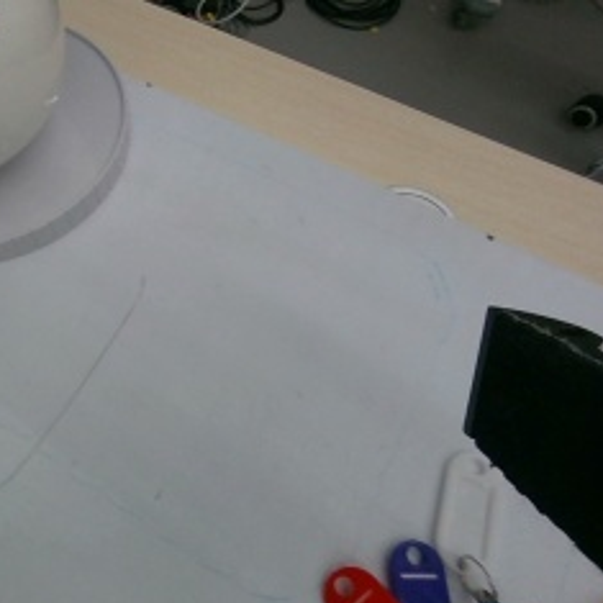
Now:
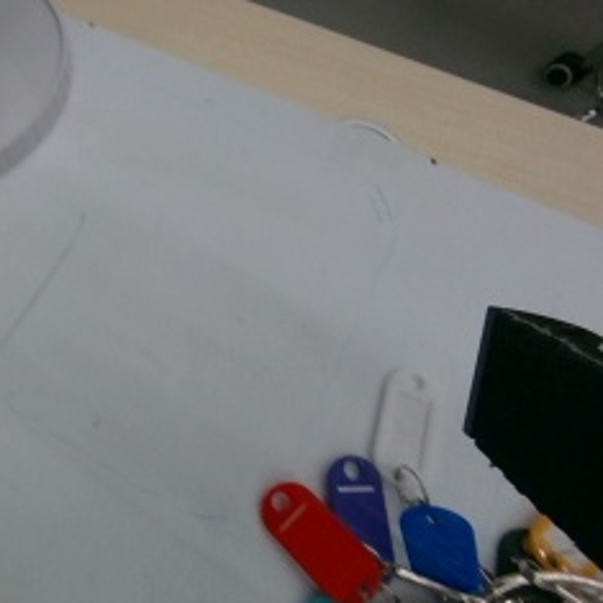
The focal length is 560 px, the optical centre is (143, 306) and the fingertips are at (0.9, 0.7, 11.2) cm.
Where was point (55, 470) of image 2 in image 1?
[117, 542]
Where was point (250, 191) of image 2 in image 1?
[306, 261]
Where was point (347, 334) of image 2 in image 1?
[407, 414]
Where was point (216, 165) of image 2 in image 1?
[273, 233]
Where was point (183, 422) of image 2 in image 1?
[245, 498]
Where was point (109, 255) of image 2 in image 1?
[169, 322]
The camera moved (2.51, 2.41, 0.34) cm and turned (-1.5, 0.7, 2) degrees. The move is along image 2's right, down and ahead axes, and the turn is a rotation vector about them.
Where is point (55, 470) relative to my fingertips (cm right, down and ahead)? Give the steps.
Match in image 1: (117, 542)
Lens distortion: small
With the camera's turn undone = (117, 542) rotated by (1.5, -0.7, -2) degrees = (118, 526)
Parallax in x = 118 - 55 = 63 px
Pixels from centre = 118 - 143 = -25 px
Depth = (focal length · move right - pixels from centre · move ahead) / parallax = (560 · 2.51 - (-25) · 0.34) / 63 = (1405.6 - (-8.5)) / 63 = 1414.1 / 63 = 22.4 cm
Right of the camera = (x - centre x) · depth / focal length = (55 - 143) · 22.4 / 560 = -3.5 cm
Down from the camera = (y - centre y) · depth / focal length = (470 - 306) · 22.4 / 560 = 6.6 cm
Offset = (right, down, depth) - fingertips = (-3.5, 6.6, 22.4) - (0.9, 0.7, 11.2) = (-4.4, 5.9, 11.2) cm
Between the fingers? no
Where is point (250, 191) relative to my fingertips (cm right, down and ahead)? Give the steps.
Match in image 1: (306, 261)
Lens distortion: small
With the camera's turn undone = (306, 261) rotated by (1.5, -0.7, -2) degrees = (297, 241)
Parallax in y = 241 - 191 = 50 px
Pixels from centre = 241 - 306 = -65 px
Depth = (focal length · move down - pixels from centre · move ahead) / parallax = (560 · 2.41 - (-65) · 0.34) / 50 = (1349.6 - (-22.1)) / 50 = 1371.7 / 50 = 27.4 cm
Right of the camera = (x - centre x) · depth / focal length = (250 - 143) · 27.4 / 560 = 5.2 cm
Down from the camera = (y - centre y) · depth / focal length = (191 - 306) · 27.4 / 560 = -5.6 cm
Offset = (right, down, depth) - fingertips = (5.2, -5.6, 27.4) - (0.9, 0.7, 11.2) = (4.3, -6.3, 16.2) cm
Between the fingers? no
